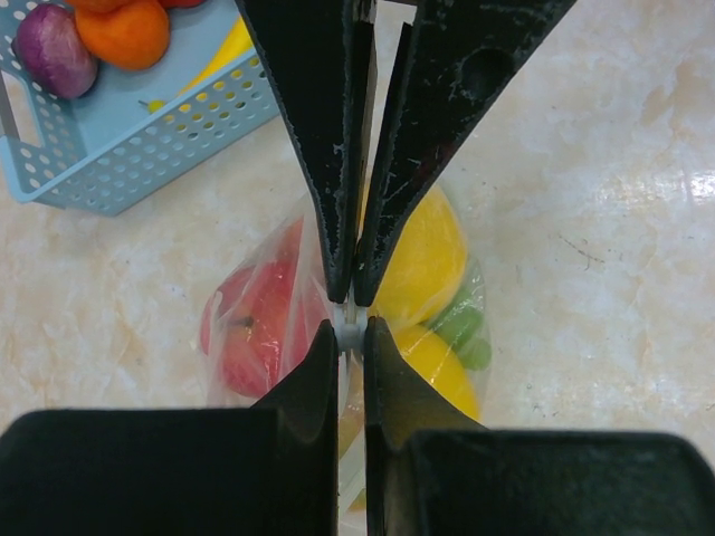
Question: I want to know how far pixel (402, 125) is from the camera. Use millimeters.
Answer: About 84 millimeters.

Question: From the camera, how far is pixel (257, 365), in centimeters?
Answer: About 23.5 centimeters.

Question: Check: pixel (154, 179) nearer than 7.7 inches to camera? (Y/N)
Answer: N.

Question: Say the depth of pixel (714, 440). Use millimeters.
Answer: About 283 millimeters.

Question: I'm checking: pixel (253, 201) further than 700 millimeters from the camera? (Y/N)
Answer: N.

